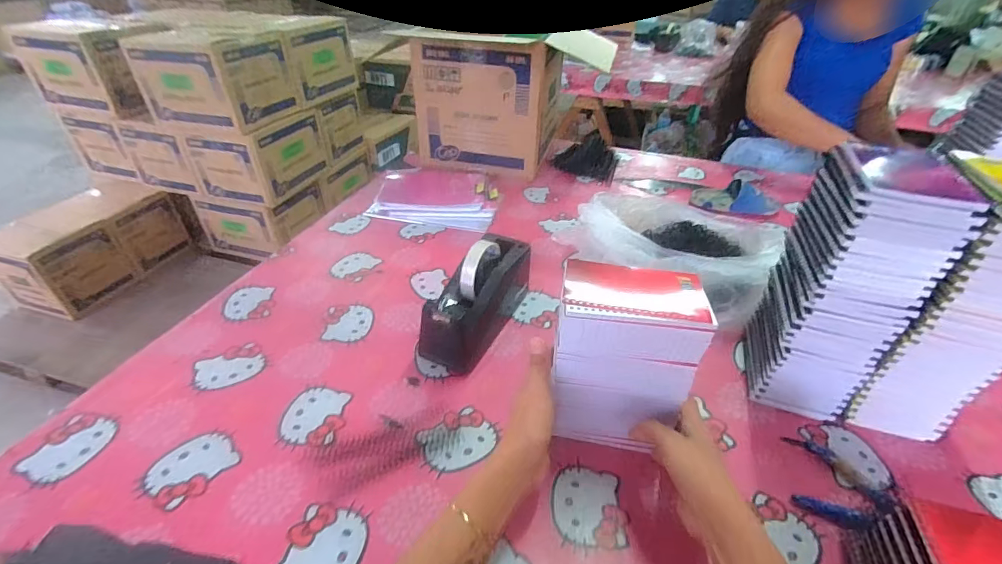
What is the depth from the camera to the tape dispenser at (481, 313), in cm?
60.6
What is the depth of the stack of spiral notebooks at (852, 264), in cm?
49.0
